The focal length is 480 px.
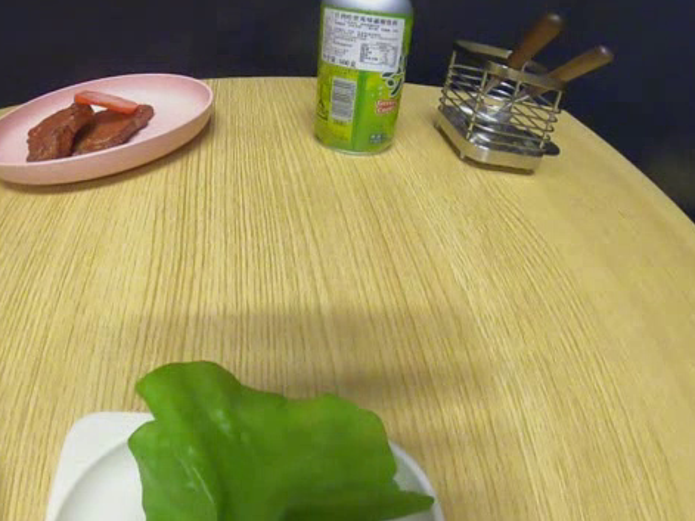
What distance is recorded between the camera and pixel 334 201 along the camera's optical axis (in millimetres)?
314

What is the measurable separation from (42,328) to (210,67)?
1.530ft

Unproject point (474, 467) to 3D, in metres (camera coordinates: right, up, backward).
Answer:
(0.055, -0.092, -0.176)

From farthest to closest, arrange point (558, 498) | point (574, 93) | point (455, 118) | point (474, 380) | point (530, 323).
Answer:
point (574, 93) → point (455, 118) → point (530, 323) → point (474, 380) → point (558, 498)

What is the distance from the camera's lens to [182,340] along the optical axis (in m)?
0.210

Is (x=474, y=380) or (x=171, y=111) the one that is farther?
(x=171, y=111)

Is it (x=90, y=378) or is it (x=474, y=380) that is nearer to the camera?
(x=90, y=378)

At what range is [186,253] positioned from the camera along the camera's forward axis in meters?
0.260

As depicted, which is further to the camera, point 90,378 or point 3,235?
point 3,235

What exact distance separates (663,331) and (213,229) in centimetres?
29.1

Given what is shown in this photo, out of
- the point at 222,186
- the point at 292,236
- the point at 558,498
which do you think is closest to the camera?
the point at 558,498

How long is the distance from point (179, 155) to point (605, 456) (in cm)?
35.3

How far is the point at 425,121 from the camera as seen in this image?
427 mm

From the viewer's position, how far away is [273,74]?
0.564m

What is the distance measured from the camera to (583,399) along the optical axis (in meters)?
0.212

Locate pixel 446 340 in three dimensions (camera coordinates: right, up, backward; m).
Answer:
(0.049, -0.042, -0.230)

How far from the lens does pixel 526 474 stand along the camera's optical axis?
0.575 feet

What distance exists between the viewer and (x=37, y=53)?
486 mm

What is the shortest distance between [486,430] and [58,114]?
1.359 ft

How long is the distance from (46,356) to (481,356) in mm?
209

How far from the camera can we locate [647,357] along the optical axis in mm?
243

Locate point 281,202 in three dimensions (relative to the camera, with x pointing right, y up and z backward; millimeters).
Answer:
(-41, 43, -307)

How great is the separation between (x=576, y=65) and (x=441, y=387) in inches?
10.56
